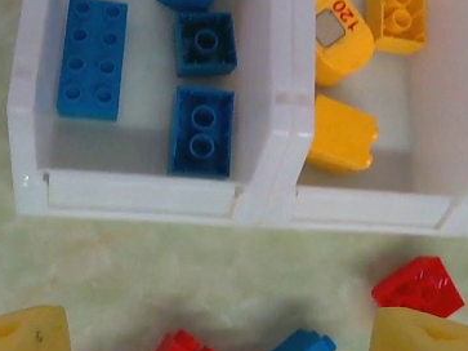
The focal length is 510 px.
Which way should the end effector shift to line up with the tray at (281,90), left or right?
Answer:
Right.
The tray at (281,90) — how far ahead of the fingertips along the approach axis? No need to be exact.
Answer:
14 centimetres.
